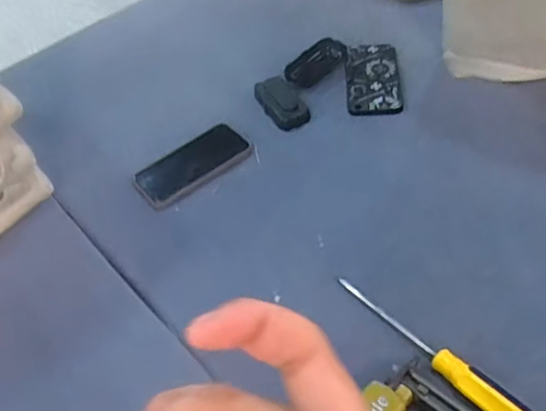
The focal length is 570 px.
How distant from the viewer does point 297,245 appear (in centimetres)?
68.9

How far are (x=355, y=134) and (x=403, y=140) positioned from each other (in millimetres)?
69

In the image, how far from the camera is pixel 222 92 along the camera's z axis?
888 millimetres

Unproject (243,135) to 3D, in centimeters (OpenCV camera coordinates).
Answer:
(-4.4, -10.3, 83.5)

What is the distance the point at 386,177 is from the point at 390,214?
63 mm

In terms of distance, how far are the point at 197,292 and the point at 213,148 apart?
24.1cm

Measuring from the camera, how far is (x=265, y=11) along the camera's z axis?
1.076 m

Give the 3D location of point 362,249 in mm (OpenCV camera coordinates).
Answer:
(105, 52, 667)

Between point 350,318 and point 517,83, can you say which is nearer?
point 350,318

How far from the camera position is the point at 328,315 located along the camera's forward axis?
62.6 cm

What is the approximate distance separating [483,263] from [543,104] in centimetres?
33.0

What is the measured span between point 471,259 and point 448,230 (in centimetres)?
4.5

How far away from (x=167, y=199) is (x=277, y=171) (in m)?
0.154

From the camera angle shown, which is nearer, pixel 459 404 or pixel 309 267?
pixel 459 404

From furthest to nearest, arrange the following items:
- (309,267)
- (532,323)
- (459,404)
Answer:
(309,267) → (532,323) → (459,404)

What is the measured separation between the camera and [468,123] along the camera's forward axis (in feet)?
2.604

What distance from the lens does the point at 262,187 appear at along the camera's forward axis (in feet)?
2.493

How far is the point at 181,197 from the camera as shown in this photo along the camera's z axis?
0.772 m

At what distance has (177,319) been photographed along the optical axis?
0.652 m

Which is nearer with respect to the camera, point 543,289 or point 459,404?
point 459,404

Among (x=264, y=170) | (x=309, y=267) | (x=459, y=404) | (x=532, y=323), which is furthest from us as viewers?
(x=264, y=170)

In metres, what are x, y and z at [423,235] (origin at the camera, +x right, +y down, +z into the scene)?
(0.173, 0.035, 0.654)

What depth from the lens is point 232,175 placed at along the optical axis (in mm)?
783
